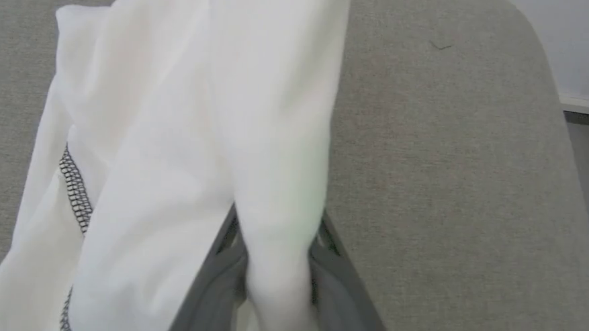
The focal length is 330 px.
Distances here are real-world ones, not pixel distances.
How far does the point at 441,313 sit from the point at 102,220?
181 mm

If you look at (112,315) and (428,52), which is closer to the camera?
(112,315)

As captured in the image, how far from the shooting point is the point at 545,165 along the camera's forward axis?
243 mm

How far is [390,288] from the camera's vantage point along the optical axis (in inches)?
7.38

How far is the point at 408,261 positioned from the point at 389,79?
0.123m

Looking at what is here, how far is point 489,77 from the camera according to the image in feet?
0.845

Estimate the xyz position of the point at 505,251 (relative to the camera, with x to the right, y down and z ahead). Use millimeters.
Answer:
(132, 54, 211)

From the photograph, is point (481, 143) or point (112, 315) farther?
point (481, 143)

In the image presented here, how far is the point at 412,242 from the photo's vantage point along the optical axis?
0.199 m

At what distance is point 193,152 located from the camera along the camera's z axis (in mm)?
105

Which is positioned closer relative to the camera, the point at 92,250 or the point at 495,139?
the point at 92,250

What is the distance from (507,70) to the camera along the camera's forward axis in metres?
0.265

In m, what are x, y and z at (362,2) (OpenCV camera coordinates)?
(0.053, -0.128, 0.260)

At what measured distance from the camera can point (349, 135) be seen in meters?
0.213

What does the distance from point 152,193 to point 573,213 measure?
276 millimetres

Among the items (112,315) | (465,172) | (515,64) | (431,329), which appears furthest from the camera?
(515,64)

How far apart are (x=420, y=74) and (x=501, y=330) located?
0.563 ft

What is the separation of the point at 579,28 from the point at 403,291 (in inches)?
19.94

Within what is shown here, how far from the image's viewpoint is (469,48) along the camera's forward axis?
10.40 inches

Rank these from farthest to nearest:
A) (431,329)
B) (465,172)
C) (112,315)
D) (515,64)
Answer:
1. (515,64)
2. (465,172)
3. (431,329)
4. (112,315)

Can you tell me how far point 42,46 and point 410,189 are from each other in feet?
0.808

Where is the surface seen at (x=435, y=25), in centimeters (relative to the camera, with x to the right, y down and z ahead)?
(11.2, -11.2, 26.6)

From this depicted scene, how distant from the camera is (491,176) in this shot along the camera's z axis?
22.7 cm
